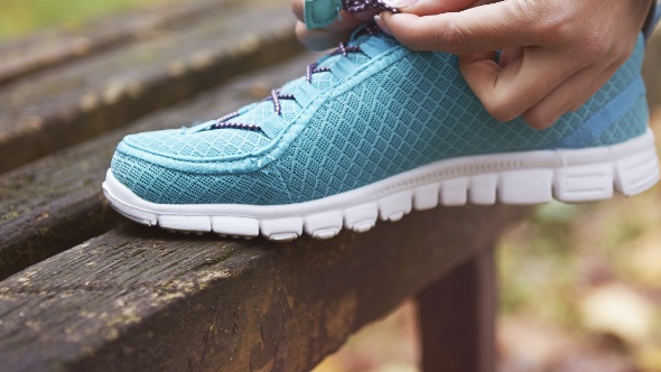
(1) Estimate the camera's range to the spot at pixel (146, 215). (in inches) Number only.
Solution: 23.1
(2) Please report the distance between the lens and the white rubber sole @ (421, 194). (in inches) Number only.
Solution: 25.0
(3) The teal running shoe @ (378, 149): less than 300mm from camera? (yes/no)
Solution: No.
